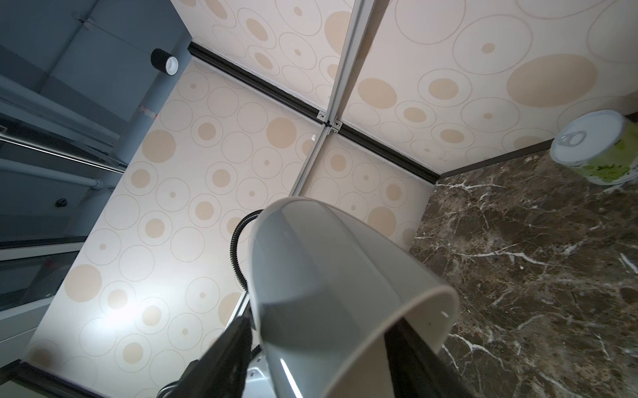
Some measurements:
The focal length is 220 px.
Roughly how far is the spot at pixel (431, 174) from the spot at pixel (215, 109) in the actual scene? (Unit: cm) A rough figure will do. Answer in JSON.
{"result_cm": 78}

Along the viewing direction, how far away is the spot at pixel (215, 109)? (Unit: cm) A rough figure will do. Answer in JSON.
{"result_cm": 76}

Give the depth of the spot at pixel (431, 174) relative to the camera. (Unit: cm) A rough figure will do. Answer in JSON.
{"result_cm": 79}

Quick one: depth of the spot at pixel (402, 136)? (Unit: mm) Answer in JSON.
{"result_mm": 690}

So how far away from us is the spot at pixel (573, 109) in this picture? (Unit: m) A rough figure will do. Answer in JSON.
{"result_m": 0.38}

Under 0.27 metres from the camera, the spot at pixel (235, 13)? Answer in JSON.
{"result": false}

